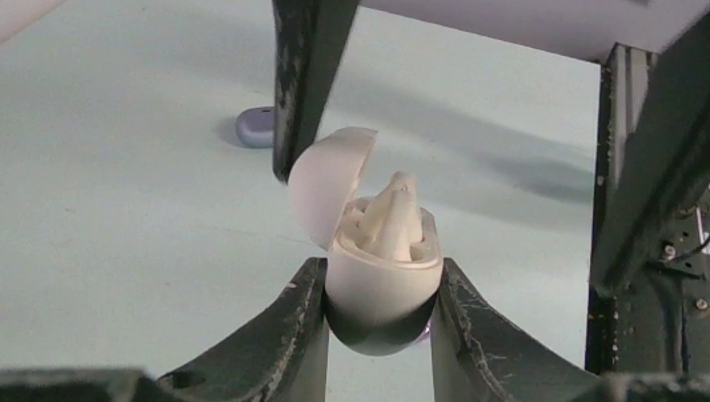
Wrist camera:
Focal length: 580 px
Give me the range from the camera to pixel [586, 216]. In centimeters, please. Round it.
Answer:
About 57 centimeters
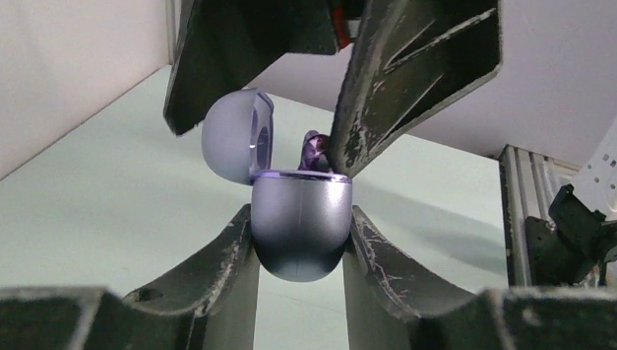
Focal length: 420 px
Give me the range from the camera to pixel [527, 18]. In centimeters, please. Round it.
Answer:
About 70 centimeters
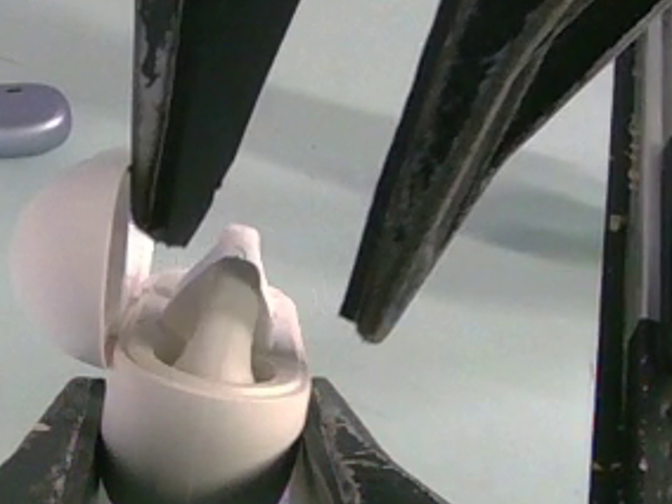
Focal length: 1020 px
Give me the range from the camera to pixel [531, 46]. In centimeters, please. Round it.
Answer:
About 10 centimeters
